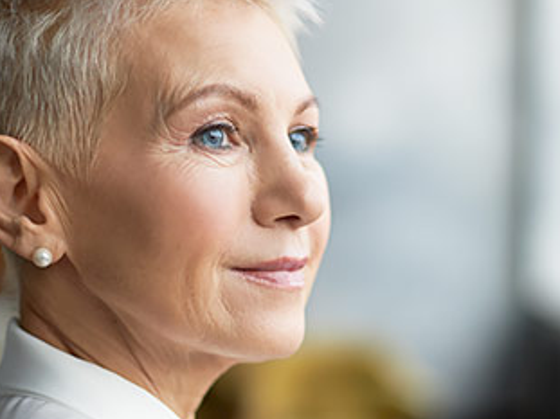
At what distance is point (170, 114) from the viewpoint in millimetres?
689

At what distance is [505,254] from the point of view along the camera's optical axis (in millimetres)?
7189

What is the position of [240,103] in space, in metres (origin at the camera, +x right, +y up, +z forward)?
(-0.03, 0.07, 0.71)

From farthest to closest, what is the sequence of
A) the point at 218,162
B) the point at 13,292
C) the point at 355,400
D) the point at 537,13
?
the point at 537,13 → the point at 355,400 → the point at 13,292 → the point at 218,162

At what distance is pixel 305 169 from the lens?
2.40 ft

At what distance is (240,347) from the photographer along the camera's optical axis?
73cm

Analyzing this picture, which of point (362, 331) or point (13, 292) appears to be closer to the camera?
point (13, 292)

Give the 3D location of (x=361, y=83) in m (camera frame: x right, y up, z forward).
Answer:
(0.55, 0.85, 7.21)

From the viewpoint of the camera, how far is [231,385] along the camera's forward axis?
521 cm

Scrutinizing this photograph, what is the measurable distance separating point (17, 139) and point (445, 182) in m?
6.61

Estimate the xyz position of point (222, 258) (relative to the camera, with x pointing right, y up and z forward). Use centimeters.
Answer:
(-4, -3, 70)

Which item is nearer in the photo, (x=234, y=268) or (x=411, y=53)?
(x=234, y=268)

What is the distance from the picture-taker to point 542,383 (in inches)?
251

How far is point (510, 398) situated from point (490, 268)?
0.89m

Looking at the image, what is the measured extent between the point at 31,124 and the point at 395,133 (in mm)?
6571

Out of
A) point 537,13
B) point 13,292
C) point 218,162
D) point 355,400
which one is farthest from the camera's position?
point 537,13

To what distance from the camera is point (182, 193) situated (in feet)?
2.24

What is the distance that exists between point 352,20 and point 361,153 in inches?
35.3

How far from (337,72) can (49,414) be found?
21.8 feet

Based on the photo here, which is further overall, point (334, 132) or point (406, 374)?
point (334, 132)

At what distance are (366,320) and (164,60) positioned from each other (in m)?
6.57

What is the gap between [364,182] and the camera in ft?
23.6

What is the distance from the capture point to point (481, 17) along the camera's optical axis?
7.21 metres
